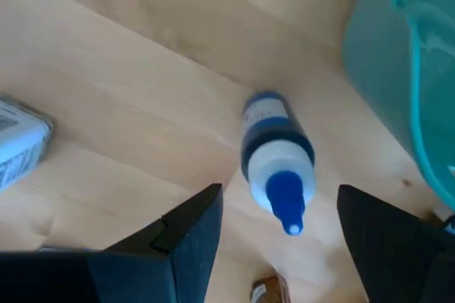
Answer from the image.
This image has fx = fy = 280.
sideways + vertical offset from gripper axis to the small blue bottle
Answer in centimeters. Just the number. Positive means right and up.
[-0.2, 1.7]
